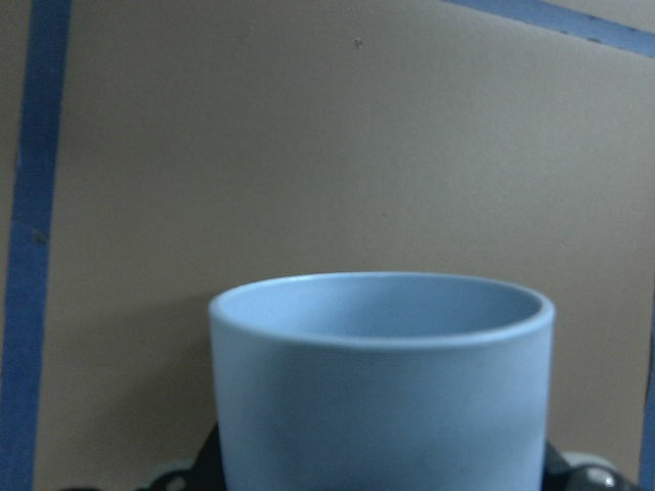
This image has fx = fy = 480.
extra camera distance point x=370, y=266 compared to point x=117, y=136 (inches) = 1
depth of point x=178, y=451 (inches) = 6
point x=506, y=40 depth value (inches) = 7
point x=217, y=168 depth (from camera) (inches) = 6
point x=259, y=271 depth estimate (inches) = 6
